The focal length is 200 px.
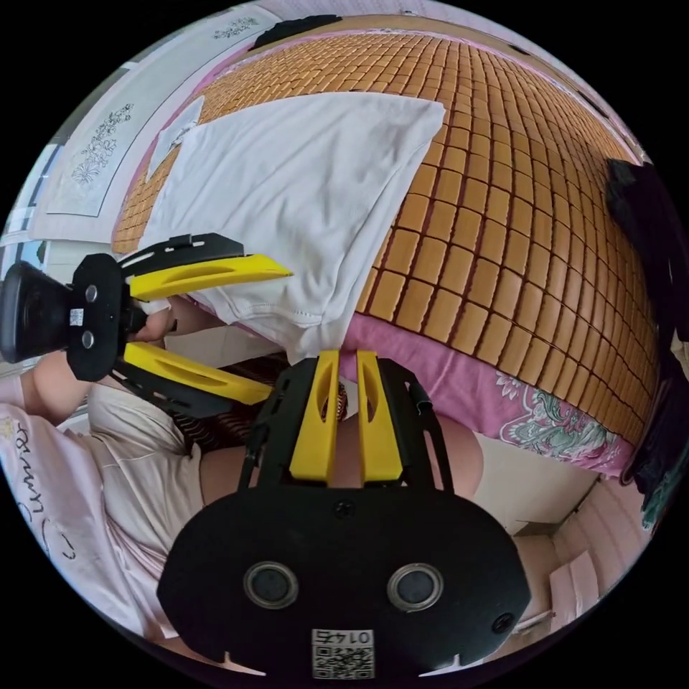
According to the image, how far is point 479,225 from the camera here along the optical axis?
15.8cm

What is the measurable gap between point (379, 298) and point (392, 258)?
0.144 ft

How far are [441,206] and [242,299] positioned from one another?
0.262 m

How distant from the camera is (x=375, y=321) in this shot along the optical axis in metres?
0.202

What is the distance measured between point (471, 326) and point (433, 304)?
44mm

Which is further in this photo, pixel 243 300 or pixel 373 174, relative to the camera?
pixel 243 300

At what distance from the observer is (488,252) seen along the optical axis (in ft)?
0.525

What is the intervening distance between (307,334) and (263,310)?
67 millimetres

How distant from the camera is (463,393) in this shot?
19.9cm

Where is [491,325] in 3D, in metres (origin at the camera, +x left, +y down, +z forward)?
(-0.147, -0.028, 0.169)

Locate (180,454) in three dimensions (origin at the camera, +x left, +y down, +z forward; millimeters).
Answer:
(366, 226, 328)

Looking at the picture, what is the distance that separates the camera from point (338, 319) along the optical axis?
0.203 m

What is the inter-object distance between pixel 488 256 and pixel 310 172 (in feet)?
0.722

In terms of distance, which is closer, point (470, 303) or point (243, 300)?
point (470, 303)

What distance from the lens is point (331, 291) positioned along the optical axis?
181 mm

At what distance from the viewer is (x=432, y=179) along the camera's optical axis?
0.163 m

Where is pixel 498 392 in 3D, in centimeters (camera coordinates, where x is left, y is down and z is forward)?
(-17.1, 4.3, 18.3)

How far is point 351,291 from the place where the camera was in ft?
0.624

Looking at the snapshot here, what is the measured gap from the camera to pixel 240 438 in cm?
40.2

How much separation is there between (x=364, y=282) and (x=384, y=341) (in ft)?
0.207
